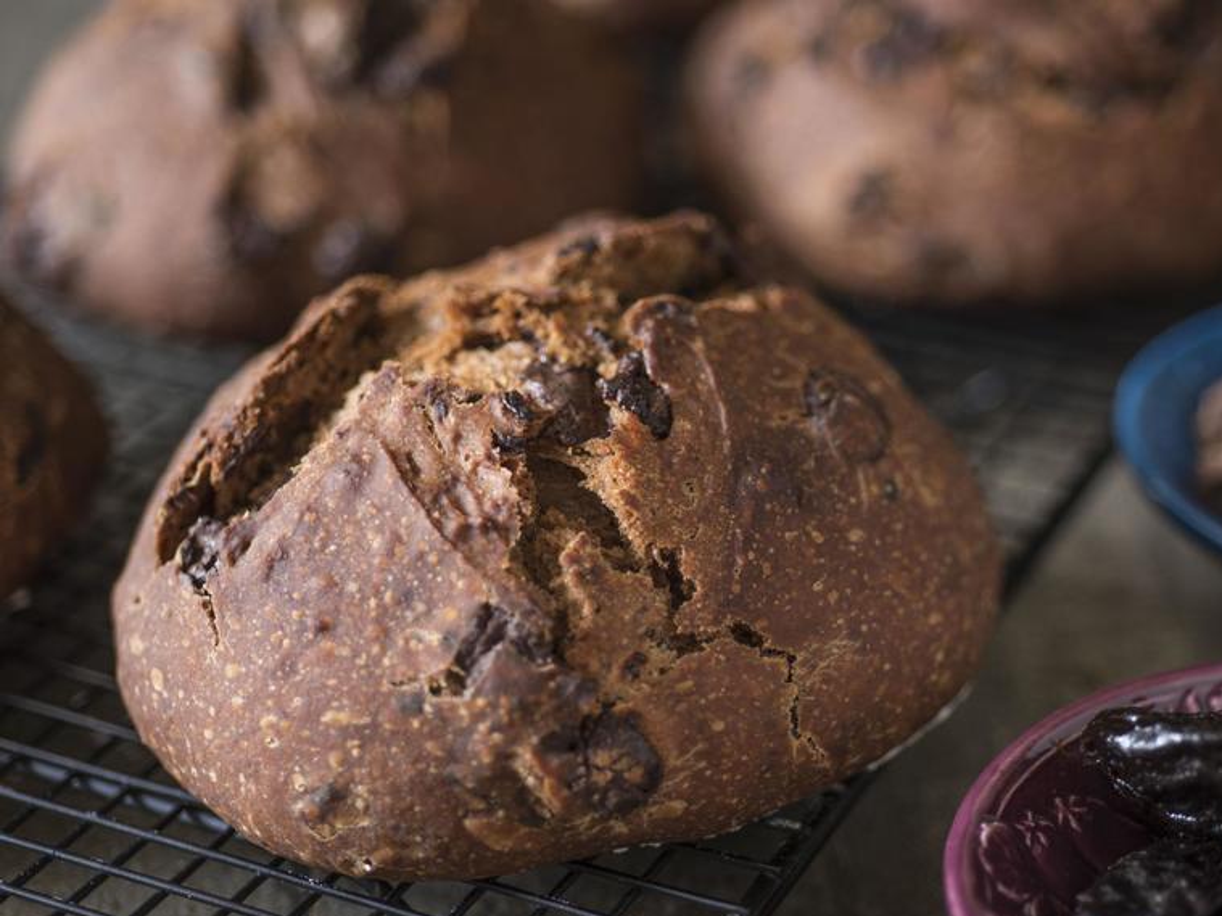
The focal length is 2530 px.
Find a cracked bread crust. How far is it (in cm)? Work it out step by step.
Location: (551, 561)
Endpoints: (119, 644), (976, 490)
Apparent size = √((976 − 119)² + (644 − 490)²) = 871 px
Physical size ≈ 13.3 cm
Depth = focal length × physical size ÷ apparent size = 2530 × 13.3 ÷ 871 = 38.6 cm
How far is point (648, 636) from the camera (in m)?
0.378
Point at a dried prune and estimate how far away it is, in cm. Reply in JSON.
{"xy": [1216, 760], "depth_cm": 35.6}
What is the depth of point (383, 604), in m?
0.374
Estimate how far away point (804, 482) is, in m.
0.397
